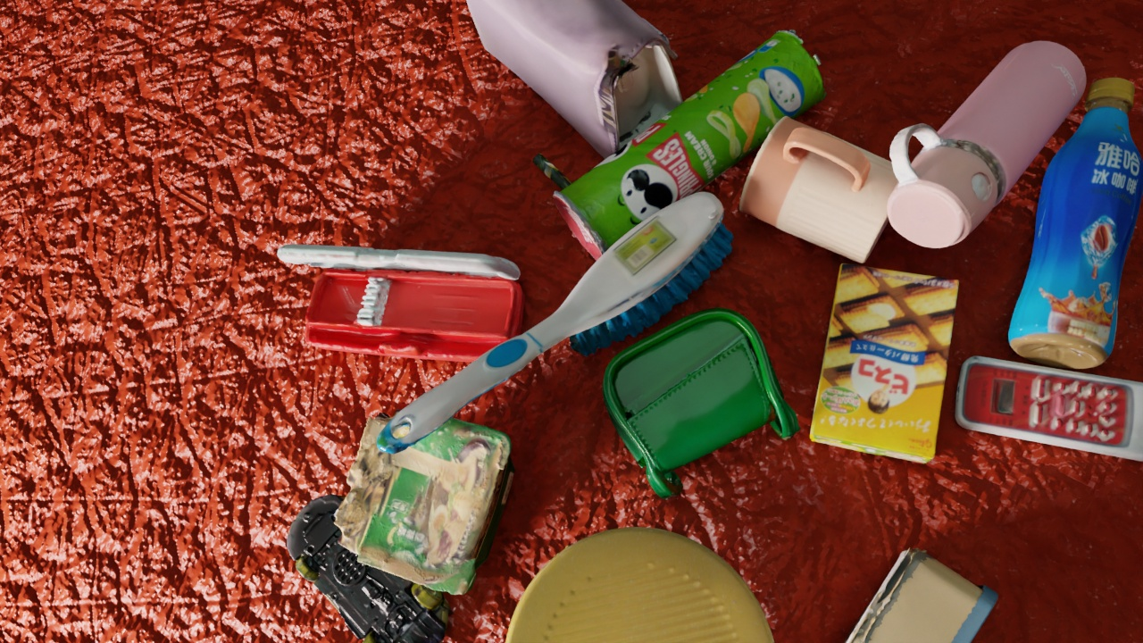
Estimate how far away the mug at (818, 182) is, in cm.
62.8
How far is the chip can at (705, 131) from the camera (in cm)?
67.6
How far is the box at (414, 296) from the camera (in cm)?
69.5
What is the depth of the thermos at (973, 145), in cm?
59.4
